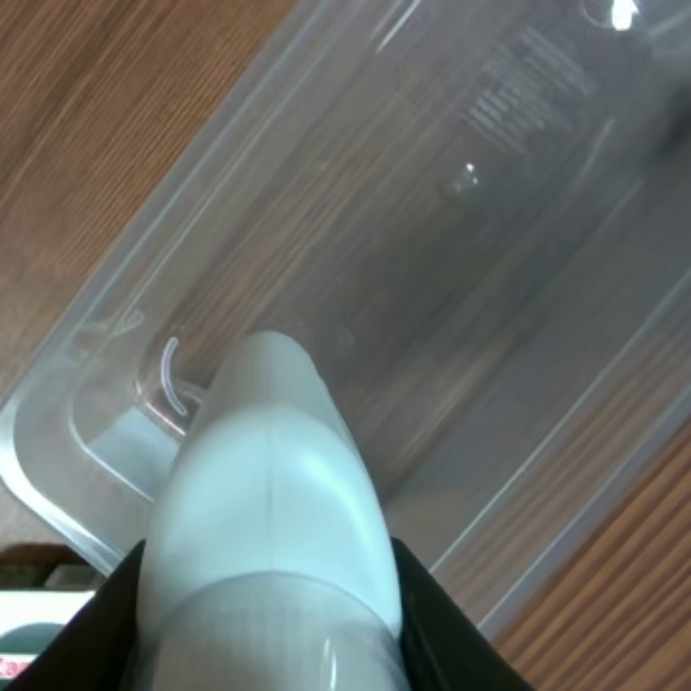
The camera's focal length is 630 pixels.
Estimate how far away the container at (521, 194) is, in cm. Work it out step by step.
True size ≈ 22.1 cm
Edge pixels: (240, 80), (672, 431)
Size in pixels = √((672 - 240)² + (431 - 80)²) = 557 px
Distance from the camera = focal length × true size / size in pixels = 630 × 22.1 / 557 = 25.0 cm
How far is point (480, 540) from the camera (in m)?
0.256
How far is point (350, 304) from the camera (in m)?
0.246
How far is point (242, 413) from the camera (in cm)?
8.6
